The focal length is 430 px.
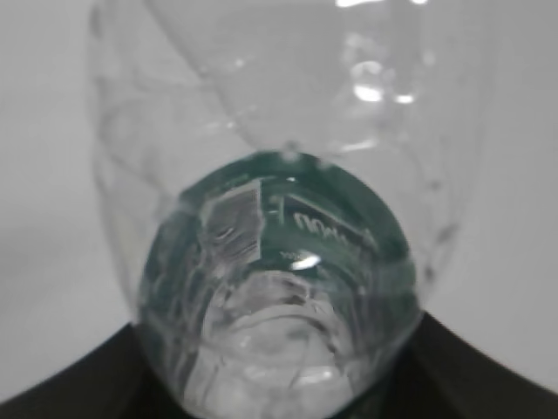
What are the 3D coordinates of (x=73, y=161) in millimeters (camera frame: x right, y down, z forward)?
(-209, -32, 433)

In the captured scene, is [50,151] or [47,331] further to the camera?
[50,151]

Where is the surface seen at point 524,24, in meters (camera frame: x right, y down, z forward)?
(0.212, -0.147, 0.376)

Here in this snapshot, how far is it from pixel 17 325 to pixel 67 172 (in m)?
0.16

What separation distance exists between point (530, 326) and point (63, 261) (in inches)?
16.82

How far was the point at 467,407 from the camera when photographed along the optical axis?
0.06m

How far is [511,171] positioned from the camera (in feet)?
1.29

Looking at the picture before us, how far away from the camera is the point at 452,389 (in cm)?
6.6

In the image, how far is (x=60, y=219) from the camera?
1.291 ft

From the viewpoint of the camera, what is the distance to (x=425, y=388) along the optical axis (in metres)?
0.07

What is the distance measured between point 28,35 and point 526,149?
477 mm

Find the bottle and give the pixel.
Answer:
[279,289]

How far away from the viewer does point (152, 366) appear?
0.07m

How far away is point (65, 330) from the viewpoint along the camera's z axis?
0.34 meters

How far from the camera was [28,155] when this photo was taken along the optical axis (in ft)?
1.35

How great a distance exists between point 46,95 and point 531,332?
51.7 centimetres
